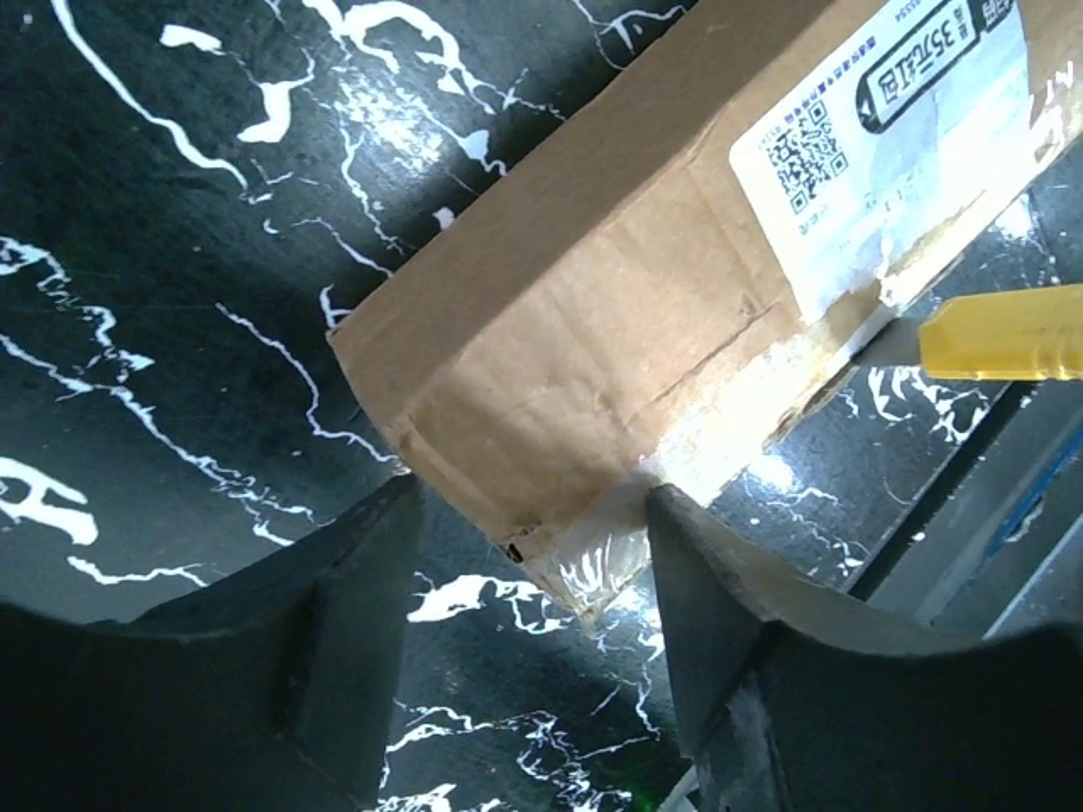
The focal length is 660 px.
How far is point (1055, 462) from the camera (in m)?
0.355
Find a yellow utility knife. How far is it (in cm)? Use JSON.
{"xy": [1017, 334], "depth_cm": 12.9}
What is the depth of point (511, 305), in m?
0.120
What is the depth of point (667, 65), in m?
0.153
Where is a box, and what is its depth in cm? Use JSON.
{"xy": [652, 295], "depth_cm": 12.9}
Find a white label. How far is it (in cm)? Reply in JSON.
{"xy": [889, 139], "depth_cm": 13.7}
